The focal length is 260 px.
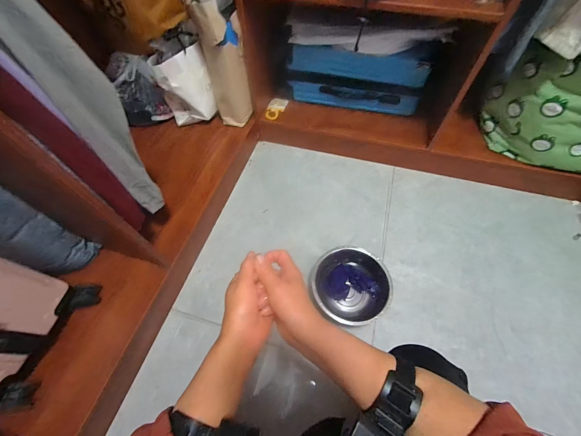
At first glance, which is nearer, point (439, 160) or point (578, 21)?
point (578, 21)

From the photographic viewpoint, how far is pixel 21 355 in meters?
0.56

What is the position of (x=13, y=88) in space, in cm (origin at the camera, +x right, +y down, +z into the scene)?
(-41.5, -19.3, 38.4)

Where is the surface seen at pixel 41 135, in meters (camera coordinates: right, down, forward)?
(-0.426, -0.141, 0.439)

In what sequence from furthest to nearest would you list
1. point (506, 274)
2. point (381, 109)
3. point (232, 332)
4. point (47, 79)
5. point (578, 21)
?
point (381, 109)
point (506, 274)
point (578, 21)
point (47, 79)
point (232, 332)

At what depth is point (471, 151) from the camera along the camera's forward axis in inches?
39.82

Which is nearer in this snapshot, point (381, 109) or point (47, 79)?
point (47, 79)

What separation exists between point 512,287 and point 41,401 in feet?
4.19

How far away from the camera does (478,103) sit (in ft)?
3.03

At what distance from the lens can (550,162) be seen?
854 millimetres

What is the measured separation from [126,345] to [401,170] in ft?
3.52

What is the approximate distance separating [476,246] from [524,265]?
140mm

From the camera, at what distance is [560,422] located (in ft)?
2.08

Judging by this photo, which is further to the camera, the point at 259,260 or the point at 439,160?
the point at 439,160

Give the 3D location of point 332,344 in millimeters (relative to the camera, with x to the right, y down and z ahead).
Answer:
(46, 139, 281)

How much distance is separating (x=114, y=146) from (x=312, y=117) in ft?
2.50

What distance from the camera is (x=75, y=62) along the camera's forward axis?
461mm

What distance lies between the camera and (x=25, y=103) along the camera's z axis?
0.40 metres

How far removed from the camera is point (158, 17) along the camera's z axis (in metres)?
0.89

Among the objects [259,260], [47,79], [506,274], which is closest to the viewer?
[259,260]

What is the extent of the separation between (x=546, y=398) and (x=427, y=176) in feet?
2.40

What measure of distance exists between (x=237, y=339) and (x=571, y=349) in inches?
37.92

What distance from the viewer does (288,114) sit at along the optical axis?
1076 millimetres
